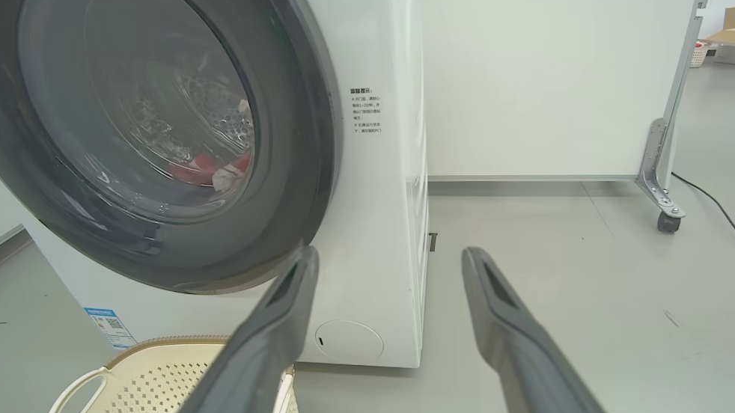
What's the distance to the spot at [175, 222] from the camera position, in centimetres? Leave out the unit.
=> 45.7
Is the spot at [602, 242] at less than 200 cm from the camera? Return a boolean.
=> true
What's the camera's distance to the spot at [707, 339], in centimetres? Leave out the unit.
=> 56.6
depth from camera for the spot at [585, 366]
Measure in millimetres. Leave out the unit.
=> 547
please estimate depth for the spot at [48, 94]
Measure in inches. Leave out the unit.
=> 16.3
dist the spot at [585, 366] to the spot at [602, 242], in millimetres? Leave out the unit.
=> 363
